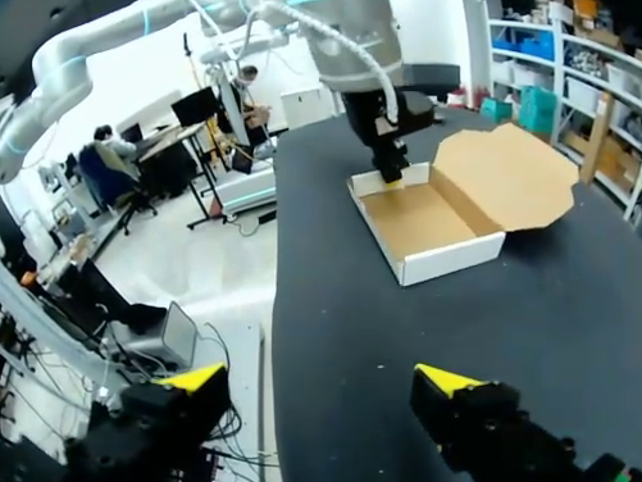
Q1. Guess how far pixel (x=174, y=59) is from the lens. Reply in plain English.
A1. Along the camera's viewing axis, pixel (x=174, y=59) is 228 centimetres out.

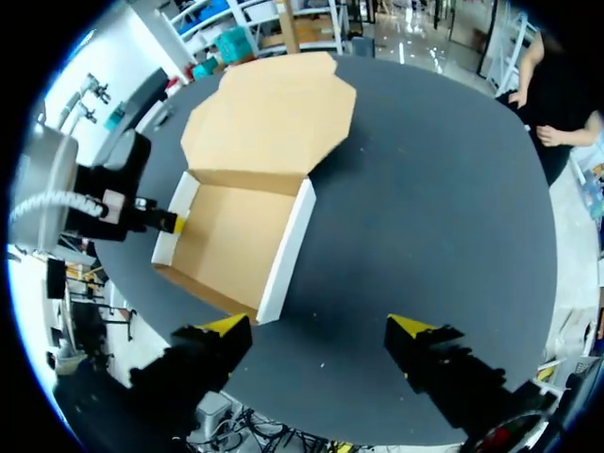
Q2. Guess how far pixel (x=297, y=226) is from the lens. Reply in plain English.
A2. Along the camera's viewing axis, pixel (x=297, y=226) is 19 centimetres out.

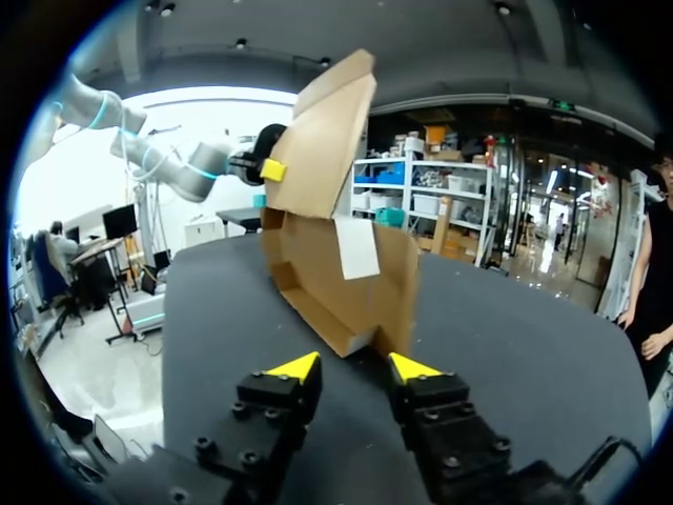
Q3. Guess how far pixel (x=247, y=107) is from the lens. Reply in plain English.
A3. Along the camera's viewing axis, pixel (x=247, y=107) is 230 centimetres out.

